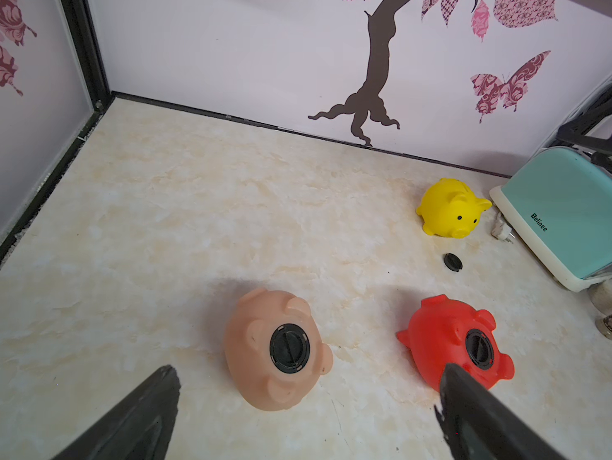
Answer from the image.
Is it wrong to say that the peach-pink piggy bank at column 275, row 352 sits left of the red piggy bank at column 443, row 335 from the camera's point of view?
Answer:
no
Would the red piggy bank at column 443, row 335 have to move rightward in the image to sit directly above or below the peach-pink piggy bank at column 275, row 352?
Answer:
no
